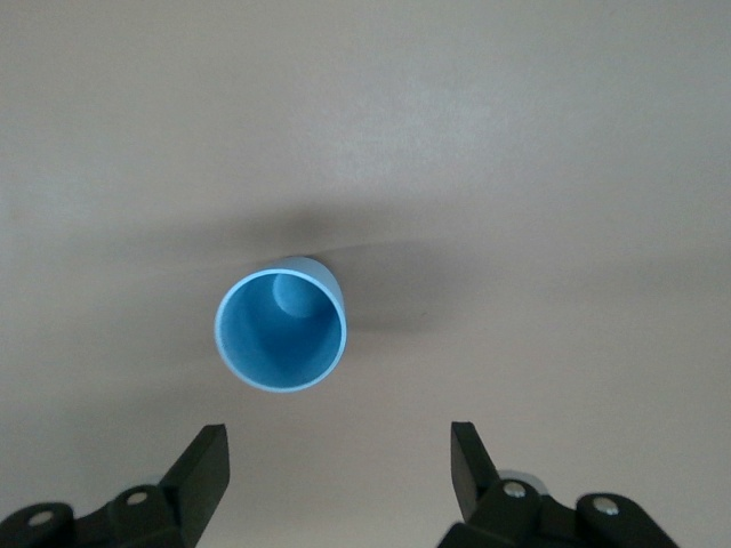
remaining gripper advance to the cup: 195 mm
the cup alignment move from the gripper axis: left by 58 mm, up by 1 mm
